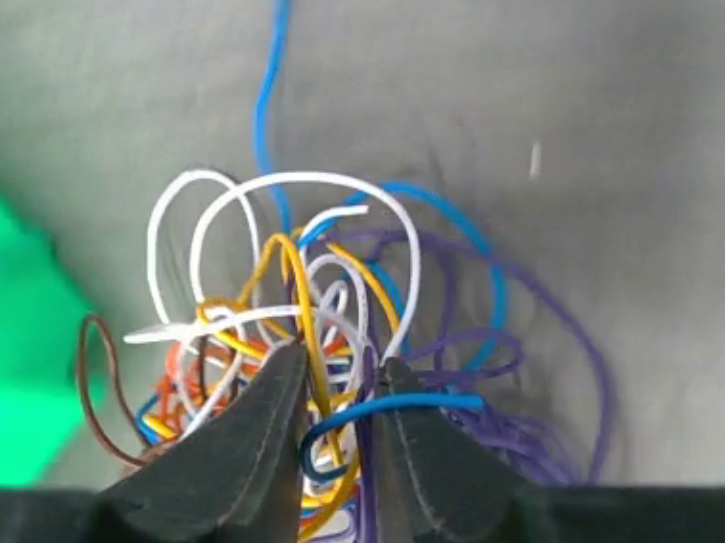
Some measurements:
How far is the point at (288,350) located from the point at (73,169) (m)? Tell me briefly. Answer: I'd say 0.124m.
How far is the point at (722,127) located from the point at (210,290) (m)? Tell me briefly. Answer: I'd say 0.143m.
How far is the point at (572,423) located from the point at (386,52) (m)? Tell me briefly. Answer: I'd say 0.096m.
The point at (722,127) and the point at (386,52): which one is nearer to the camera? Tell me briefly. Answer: The point at (722,127), by the look of it.
